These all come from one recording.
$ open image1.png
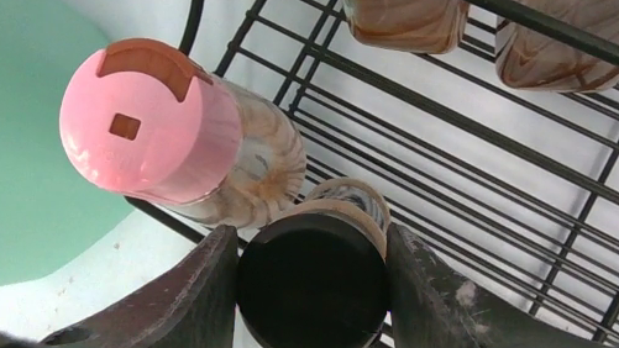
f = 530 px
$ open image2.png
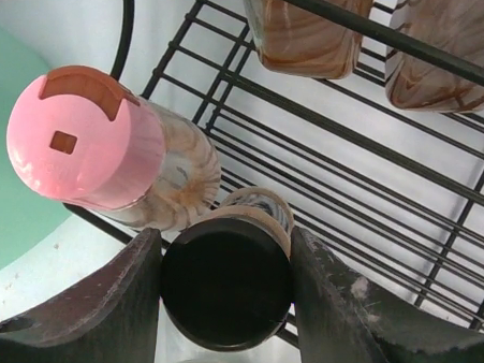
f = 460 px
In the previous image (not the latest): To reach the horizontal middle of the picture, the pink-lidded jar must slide right.
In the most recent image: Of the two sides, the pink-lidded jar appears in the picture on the left.
